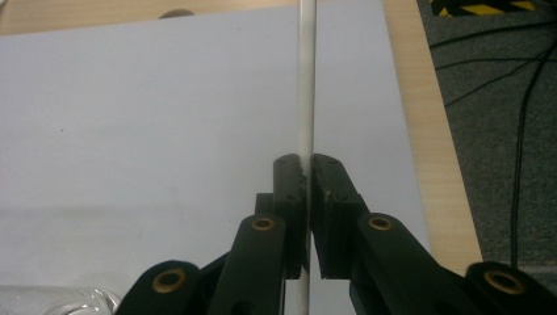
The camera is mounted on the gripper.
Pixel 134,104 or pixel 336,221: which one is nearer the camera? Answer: pixel 336,221
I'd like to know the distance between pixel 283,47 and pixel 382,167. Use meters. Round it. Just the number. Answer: 0.13
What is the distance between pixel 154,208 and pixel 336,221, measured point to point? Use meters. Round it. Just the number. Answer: 0.17
